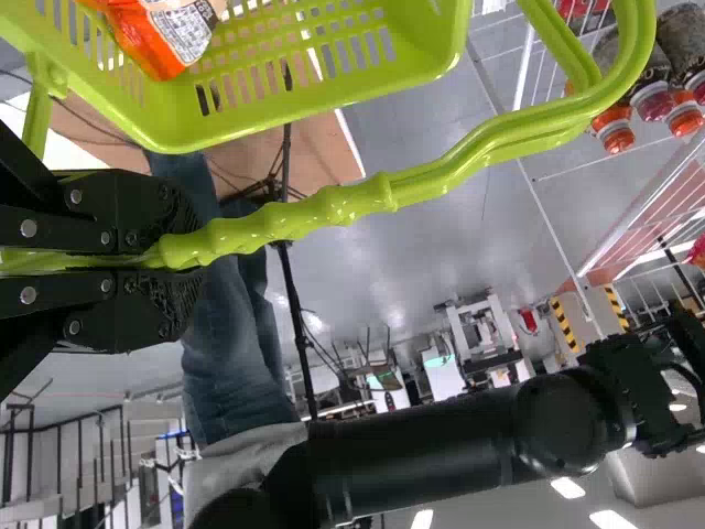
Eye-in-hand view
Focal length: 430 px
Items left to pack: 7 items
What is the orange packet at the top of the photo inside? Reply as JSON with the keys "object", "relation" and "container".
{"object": "orange packet", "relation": "in", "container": "green basket"}
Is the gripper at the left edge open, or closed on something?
Closed on something
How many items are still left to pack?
There are 7 items left to pack.
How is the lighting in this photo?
Bright indoor lighting
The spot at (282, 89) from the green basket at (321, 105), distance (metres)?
0.038 metres
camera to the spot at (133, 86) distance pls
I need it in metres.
0.326 metres
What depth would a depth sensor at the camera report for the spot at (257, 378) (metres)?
1.087 metres
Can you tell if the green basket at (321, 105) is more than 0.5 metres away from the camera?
nope
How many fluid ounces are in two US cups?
Two US cups hold 16 US fluid ounces.
